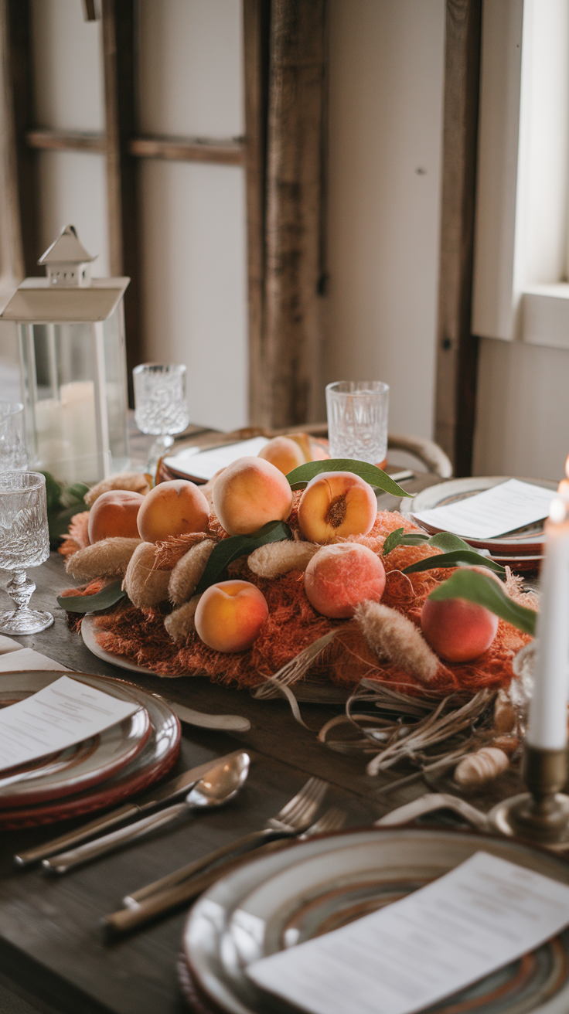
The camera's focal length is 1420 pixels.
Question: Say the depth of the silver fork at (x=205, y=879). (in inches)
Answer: 39.0 inches

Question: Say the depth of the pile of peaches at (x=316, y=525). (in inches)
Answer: 52.2 inches

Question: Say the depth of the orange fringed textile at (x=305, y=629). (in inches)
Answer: 50.0 inches

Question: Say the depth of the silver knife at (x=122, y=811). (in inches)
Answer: 42.4 inches

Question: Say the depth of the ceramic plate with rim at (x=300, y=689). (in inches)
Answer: 49.6 inches

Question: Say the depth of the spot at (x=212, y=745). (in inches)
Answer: 46.7 inches

